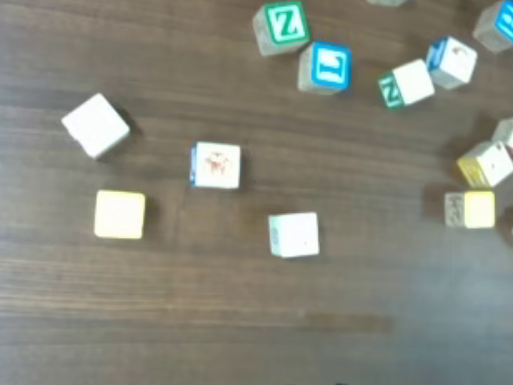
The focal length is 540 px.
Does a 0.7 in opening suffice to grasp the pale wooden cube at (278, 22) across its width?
No.
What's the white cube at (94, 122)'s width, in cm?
Approx. 3.1 cm.
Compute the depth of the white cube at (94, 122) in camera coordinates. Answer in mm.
Approx. 348 mm.
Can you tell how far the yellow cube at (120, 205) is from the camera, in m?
Approx. 0.354 m.
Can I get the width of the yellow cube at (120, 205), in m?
Approx. 0.029 m.
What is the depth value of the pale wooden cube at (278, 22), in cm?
Approx. 39.2 cm.
